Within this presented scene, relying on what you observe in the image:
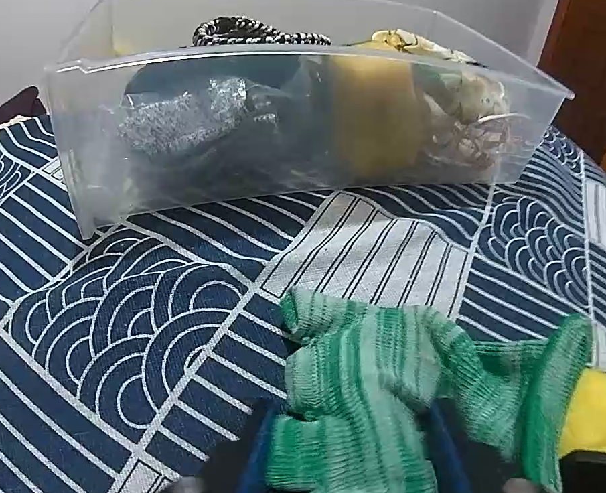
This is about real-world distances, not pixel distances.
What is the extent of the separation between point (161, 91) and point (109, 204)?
0.055 metres

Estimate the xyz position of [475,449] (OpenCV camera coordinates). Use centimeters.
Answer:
(4.0, 4.7, 8.1)

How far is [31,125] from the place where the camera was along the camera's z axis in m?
0.226

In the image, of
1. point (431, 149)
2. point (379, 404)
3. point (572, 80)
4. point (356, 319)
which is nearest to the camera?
point (379, 404)

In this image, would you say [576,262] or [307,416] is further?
[576,262]

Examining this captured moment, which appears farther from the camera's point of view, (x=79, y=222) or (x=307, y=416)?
(x=79, y=222)

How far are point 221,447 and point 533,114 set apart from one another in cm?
22.1

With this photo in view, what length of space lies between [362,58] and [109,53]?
17.4cm

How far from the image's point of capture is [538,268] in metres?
0.187

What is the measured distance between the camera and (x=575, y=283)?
7.30 inches

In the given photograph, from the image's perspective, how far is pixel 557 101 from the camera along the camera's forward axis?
0.634 ft

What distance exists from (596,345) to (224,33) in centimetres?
22.3

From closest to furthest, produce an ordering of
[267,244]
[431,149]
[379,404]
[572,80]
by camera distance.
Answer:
[379,404] → [267,244] → [431,149] → [572,80]

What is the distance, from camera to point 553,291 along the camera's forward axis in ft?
0.580

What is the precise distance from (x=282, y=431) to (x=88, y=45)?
18.6 centimetres

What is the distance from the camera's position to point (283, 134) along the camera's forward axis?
0.169 meters

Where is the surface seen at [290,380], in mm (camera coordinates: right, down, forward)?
(-4, 40, 118)

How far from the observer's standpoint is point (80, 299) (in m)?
0.141

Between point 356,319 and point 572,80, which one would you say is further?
point 572,80

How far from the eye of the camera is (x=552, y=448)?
0.082 meters

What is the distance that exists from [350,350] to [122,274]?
0.095 meters

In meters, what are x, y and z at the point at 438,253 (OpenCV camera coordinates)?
(0.062, 0.002, 0.183)

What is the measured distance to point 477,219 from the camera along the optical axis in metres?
0.203
